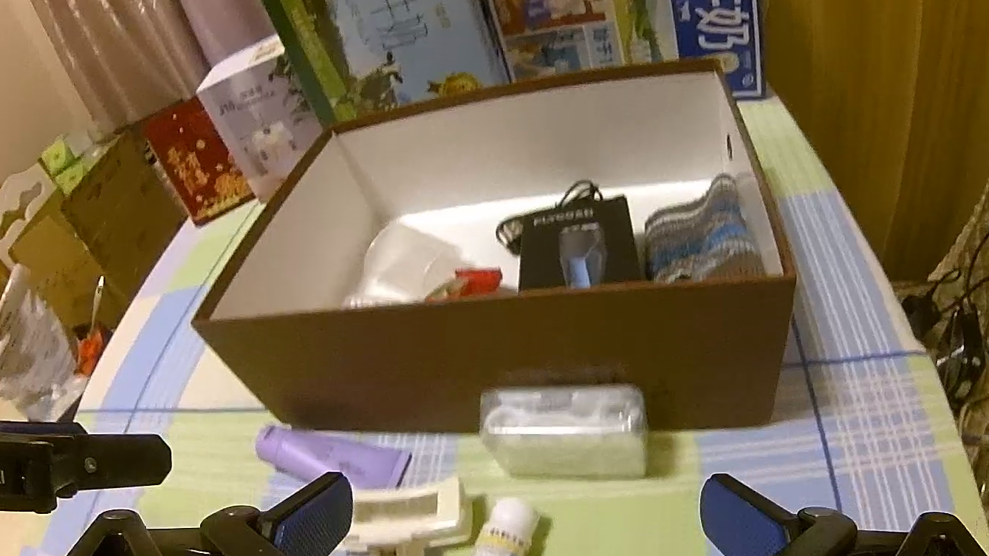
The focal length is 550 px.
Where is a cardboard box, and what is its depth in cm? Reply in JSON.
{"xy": [648, 133], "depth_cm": 42.2}
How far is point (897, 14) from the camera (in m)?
0.498
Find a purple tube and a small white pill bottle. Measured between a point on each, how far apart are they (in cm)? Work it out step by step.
Purple tube: pixel (300, 453), depth: about 34.5 cm
Small white pill bottle: pixel (505, 537), depth: about 27.3 cm
Gap in the image plane: about 14.3 cm
Depth gap = 34.5 - 27.3 = 7.2 cm
Distance = sqrt(gap in the image plane^2 + depth gap^2) = sqrt(14.3^2 + 7.2^2) = 16.0 cm
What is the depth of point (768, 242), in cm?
26.0
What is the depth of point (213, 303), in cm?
32.4
